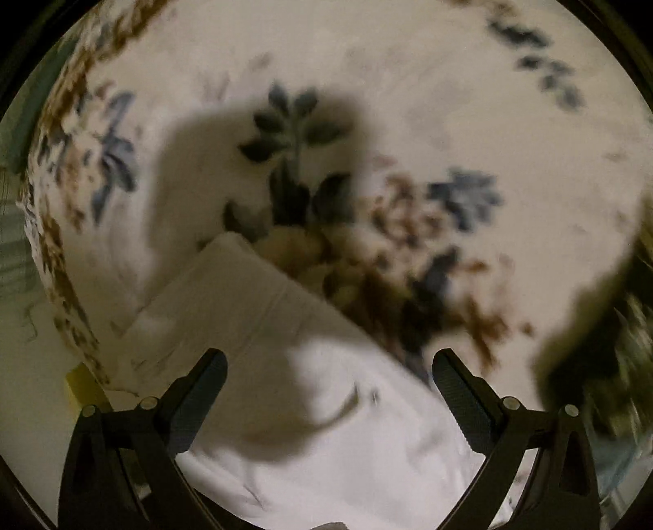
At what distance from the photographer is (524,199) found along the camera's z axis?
7.0 centimetres

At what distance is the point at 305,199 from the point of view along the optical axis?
0.271 ft

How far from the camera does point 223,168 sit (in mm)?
82

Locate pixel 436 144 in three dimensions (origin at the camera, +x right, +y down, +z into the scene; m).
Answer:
(0.036, -0.045, 0.071)

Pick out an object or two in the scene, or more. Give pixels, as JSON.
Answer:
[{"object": "round silver screw", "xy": [147, 403]}]

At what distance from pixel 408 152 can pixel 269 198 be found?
50 millimetres

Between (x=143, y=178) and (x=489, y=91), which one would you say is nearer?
(x=489, y=91)

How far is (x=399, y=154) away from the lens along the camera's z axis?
7.3 cm

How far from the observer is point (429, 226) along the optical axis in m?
0.078

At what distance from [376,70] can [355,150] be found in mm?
35

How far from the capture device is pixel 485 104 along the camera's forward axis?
0.063 meters

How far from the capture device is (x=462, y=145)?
0.227 feet

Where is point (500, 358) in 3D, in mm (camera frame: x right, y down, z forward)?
(73, 34, 85)

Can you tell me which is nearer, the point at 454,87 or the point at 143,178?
the point at 454,87

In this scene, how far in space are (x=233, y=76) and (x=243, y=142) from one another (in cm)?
3.3

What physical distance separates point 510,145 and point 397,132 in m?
0.045

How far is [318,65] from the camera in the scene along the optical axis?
0.068 meters
